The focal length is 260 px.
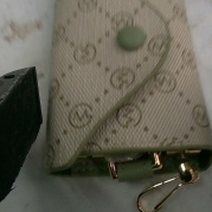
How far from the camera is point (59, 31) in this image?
103 mm

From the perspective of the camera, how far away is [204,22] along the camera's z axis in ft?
0.438

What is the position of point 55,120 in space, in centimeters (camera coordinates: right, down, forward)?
(-1.7, 0.5, 9.0)

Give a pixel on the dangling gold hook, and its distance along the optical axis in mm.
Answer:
[161,194], 100 mm

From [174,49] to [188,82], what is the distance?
15mm

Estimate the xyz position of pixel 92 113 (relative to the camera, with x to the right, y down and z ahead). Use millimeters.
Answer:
(-4, 2, 85)

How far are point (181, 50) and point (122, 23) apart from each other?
2.6cm

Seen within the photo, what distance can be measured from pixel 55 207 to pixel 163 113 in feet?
0.177

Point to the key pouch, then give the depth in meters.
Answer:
(126,65), 0.089 meters

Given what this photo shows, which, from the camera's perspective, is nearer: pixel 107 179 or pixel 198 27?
pixel 107 179

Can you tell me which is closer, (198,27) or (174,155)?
(174,155)

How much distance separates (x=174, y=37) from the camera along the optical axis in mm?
102

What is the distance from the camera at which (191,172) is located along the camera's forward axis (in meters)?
0.097

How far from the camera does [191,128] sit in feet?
0.286

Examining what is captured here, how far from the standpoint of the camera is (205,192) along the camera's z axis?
0.100m

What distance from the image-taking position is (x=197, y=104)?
0.092m

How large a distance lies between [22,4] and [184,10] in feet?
0.280

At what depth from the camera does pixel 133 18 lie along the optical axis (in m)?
0.095
